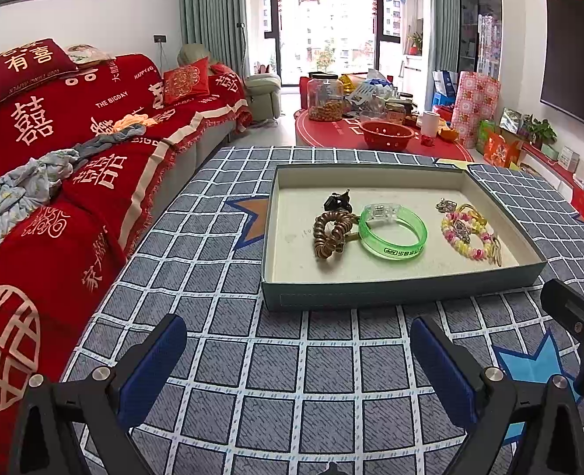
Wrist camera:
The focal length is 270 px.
Prompt: Of the spot at pixel <180, 111> and the spot at pixel <223, 253>, which one is farther from the camera? Reply in plain English.
Response: As for the spot at pixel <223, 253> and the spot at pixel <180, 111>, the farther away is the spot at pixel <180, 111>.

Prompt: The spot at pixel <266, 297> or the spot at pixel <383, 56>: which one is nearer the camera? Reply in plain English.
Response: Weighing the spot at pixel <266, 297> against the spot at pixel <383, 56> for camera distance, the nearer is the spot at pixel <266, 297>.

Prompt: How far is it from the spot at pixel <223, 253> over to the spot at pixel <180, 111>, in cm? Reply in plain English.
Response: The spot at pixel <223, 253> and the spot at pixel <180, 111> sit about 145.4 cm from each other.

Prompt: When you look at this picture and think about how far things are from the camera, which would you say is nearer, the spot at pixel <155, 350> or the spot at pixel <490, 340>? Reply in plain English.
Response: Weighing the spot at pixel <155, 350> against the spot at pixel <490, 340> for camera distance, the nearer is the spot at pixel <155, 350>.

